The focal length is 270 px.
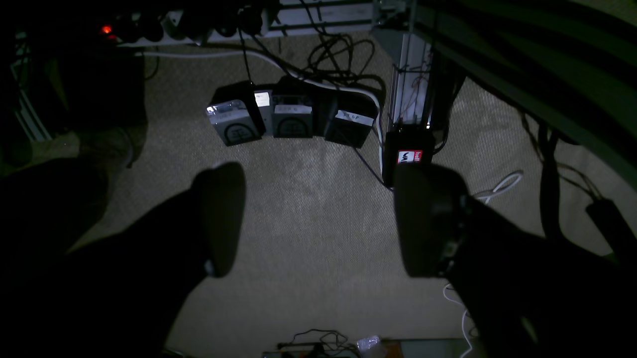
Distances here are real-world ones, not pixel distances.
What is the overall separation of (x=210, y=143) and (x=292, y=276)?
2.152 ft

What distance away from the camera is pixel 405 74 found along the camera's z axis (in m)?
0.506

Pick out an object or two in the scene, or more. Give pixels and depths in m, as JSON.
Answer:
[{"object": "power strip", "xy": [167, 25], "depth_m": 0.417}]

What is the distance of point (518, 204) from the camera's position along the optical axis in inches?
35.81

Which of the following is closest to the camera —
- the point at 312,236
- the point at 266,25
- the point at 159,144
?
the point at 266,25

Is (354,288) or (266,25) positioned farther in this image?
(354,288)

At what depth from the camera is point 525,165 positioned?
0.821m

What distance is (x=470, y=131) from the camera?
75.6 cm

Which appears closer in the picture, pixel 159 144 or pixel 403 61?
pixel 403 61

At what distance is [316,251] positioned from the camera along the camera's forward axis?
1024mm

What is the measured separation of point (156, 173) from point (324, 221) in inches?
21.01

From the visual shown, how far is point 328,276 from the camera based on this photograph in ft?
3.663

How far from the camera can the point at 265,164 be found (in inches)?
31.17

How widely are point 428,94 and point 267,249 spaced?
0.762m

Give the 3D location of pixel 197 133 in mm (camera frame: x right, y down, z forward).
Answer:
(-328, -126, 700)

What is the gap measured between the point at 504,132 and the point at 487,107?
103mm

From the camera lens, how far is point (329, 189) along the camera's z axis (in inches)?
33.36

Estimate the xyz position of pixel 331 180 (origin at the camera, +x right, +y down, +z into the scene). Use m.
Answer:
(0.022, -0.005, 0.826)
